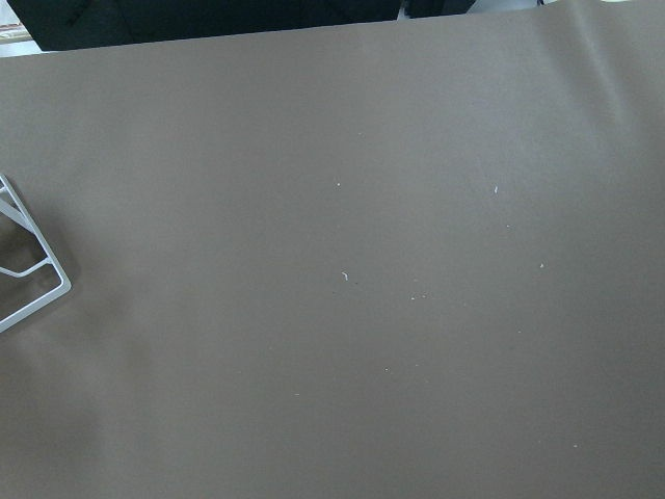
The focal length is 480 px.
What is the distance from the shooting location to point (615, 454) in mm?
385

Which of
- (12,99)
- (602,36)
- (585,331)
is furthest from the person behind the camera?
(602,36)

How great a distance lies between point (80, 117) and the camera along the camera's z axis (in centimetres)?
44.1

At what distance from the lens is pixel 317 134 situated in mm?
455

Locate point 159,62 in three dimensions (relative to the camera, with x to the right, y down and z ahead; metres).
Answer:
(-0.167, -0.183, 0.466)

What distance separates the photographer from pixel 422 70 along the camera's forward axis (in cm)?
48.6

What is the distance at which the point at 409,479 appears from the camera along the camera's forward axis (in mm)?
368

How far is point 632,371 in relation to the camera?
1.336ft

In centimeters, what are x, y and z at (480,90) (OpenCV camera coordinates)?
(14.8, -16.2, 48.4)

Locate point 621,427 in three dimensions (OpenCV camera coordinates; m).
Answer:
(0.235, 0.143, 0.392)

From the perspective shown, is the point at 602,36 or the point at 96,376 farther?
the point at 602,36

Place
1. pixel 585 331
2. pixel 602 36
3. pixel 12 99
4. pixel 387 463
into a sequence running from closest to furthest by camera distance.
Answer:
pixel 387 463 < pixel 585 331 < pixel 12 99 < pixel 602 36

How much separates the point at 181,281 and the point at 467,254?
247 millimetres

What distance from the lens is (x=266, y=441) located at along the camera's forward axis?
369 mm

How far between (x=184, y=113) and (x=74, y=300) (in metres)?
0.192

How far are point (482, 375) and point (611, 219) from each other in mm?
197

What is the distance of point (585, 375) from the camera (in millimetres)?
403

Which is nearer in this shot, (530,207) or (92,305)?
(92,305)

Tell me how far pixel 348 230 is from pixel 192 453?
21.8 cm

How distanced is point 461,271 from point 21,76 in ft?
1.457

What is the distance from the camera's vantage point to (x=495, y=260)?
0.429 m

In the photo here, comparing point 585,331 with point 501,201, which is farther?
point 501,201

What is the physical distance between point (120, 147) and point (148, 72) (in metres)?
0.083
